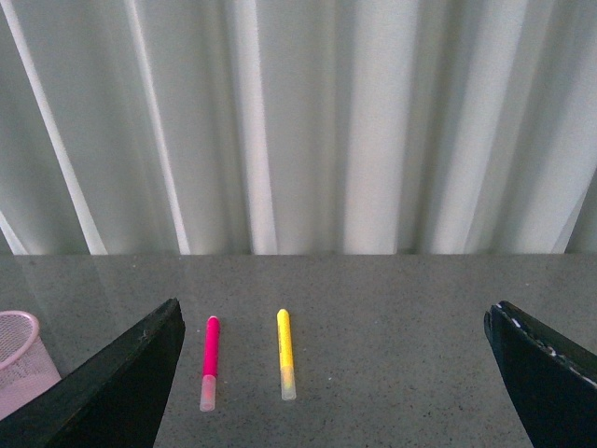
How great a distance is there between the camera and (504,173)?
23.82 inches

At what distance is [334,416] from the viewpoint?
38.1 cm

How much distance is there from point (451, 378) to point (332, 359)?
0.446 ft

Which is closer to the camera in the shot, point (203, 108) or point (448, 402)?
point (448, 402)

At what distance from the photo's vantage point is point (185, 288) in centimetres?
57.1

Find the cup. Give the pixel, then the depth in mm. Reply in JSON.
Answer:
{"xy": [20, 358], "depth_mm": 337}

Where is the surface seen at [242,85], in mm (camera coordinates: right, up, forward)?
(-80, 199, 516)

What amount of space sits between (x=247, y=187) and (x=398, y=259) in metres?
0.280

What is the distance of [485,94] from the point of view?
1.625 ft

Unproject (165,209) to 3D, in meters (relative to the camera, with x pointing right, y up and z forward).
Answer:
(-0.232, 0.033, 0.644)

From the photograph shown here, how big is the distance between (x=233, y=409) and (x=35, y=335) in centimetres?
20.7

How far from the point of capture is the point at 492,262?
0.618 meters

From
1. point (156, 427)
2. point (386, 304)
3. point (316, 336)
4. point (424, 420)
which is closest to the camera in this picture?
point (156, 427)

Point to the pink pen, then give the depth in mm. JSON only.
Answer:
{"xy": [210, 355], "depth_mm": 441}

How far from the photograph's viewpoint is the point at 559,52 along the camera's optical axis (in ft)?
1.679

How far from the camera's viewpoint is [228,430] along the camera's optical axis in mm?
369

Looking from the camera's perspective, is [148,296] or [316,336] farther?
[148,296]

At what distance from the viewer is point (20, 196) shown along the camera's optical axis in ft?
1.996

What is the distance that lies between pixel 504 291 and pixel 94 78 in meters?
0.673
